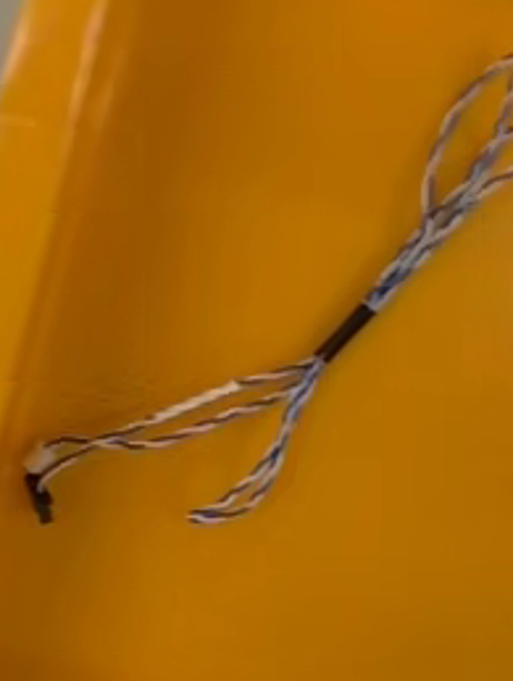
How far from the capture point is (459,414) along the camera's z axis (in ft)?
0.971

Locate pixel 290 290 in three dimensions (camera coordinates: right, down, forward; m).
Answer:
(0.009, -0.013, 0.284)

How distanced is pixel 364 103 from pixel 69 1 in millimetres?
96

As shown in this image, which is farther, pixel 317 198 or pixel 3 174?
pixel 317 198

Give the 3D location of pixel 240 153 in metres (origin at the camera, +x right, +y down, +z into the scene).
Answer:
(-0.004, -0.049, 0.277)

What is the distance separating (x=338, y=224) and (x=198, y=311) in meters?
0.044

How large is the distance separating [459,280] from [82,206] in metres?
0.104

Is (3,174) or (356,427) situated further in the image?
(356,427)

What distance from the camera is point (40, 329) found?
0.868 feet

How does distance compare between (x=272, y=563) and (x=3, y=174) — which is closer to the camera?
(x=3, y=174)

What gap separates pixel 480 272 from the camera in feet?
0.952

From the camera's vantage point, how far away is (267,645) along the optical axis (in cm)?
29.9

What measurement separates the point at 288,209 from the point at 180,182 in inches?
1.17

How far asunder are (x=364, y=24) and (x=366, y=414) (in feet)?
0.344

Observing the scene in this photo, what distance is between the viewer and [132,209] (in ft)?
0.904

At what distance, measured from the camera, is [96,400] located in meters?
0.282

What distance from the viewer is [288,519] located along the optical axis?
294mm

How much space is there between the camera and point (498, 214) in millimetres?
289

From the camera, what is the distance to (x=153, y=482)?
11.31 inches

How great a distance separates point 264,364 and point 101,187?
0.064m

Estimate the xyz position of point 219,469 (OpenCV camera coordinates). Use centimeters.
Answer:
(-1.0, 3.6, 28.9)
